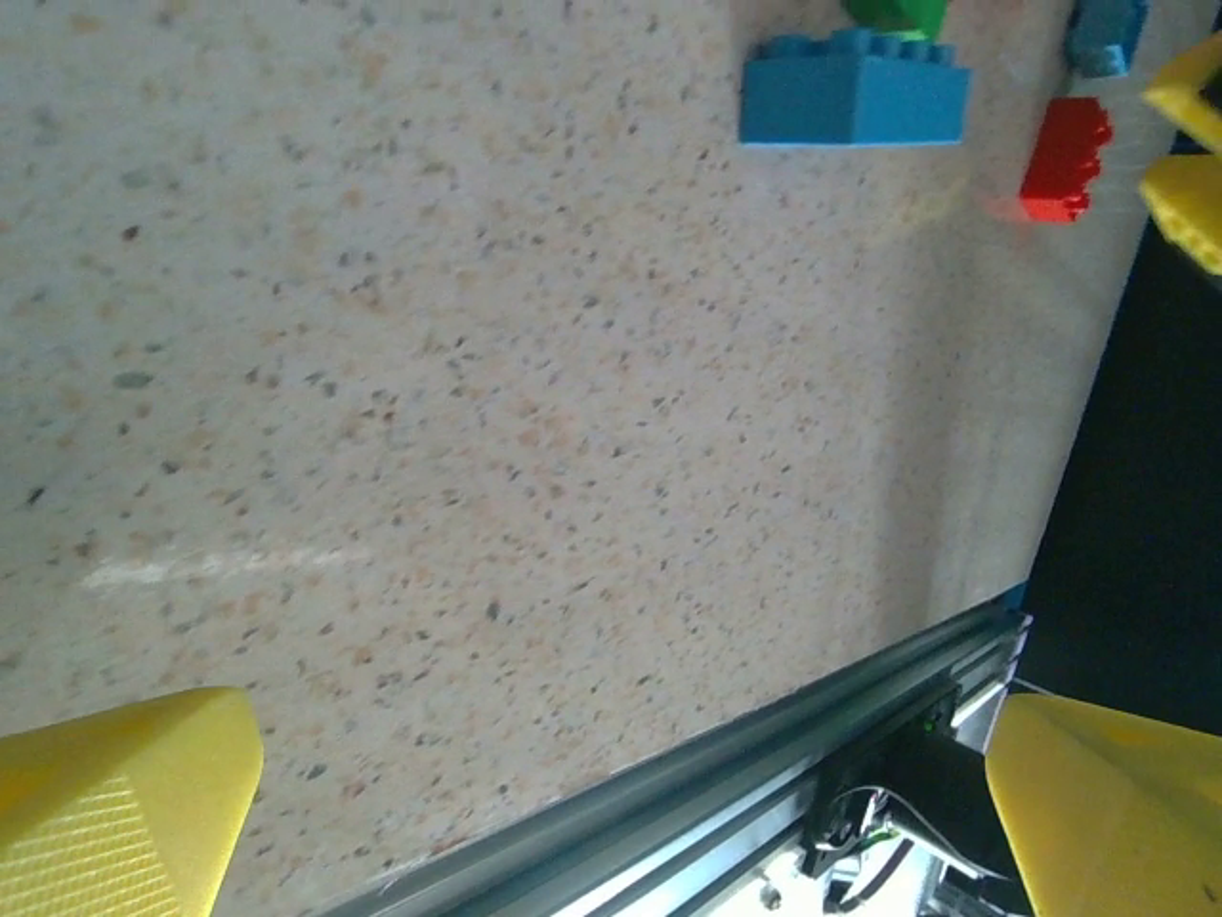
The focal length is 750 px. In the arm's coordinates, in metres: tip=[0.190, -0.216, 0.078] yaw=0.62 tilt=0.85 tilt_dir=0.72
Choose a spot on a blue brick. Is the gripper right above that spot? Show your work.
Blue brick: at (863, 86)
Spot straight below the gripper: (341, 548)
Offset right in the image: about 0.119 m
Offset up in the image: about 0.080 m
Image right, in the arm's axes = (cos(yaw), sin(yaw)) = (cos(0.62), sin(0.62)) = (0.814, 0.581)
Image up, in the arm's axes = (-sin(yaw), cos(yaw)) = (-0.581, 0.814)
Move = offset right * image right + offset up * image up = 0.119 * (0.814, 0.581) + 0.080 * (-0.581, 0.814) = (0.050, 0.134) m
New position = tip + move = (0.190, -0.216) + (0.050, 0.134) = (0.240, -0.082) m
Length of the move = sqrt(0.050^2 + 0.134^2) = 0.143 m
Lined up (within 0.02 m)? 0.143 >= 0.02, so no
